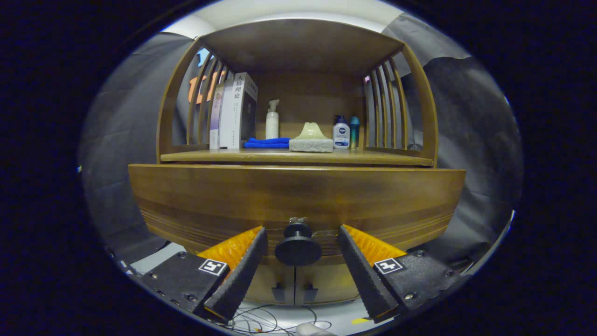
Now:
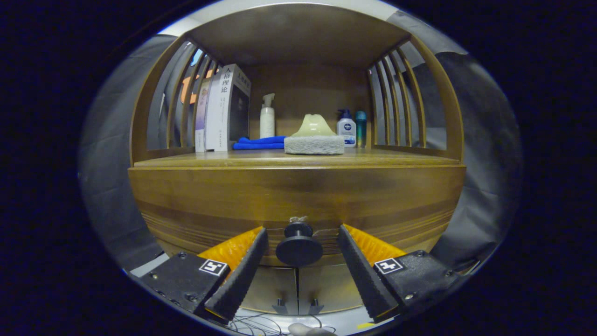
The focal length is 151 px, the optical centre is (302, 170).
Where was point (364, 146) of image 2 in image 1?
[357, 147]
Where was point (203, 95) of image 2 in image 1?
[217, 99]
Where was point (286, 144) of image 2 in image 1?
[290, 144]
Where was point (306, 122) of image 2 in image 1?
[305, 128]
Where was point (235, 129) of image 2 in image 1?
[245, 130]
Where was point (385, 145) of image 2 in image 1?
[374, 147]
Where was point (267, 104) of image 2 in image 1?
[273, 109]
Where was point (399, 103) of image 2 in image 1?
[387, 110]
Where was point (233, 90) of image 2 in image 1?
[244, 96]
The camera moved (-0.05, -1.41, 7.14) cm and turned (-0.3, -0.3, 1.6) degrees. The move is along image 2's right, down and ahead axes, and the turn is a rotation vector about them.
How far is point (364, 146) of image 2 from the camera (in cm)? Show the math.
Match in image 1: (357, 147)
Lens distortion: small
Without the rotation = (357, 147) rotated by (0.3, 0.3, -1.6) degrees = (357, 145)
Disparity in x = 357 - 364 = -7 px, too small to triangulate
Depth by eye ~ 47.6 cm
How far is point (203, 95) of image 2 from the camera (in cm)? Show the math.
Match in image 1: (217, 99)
Lens distortion: too large to triangulate
Depth by eye ~ 28.1 cm
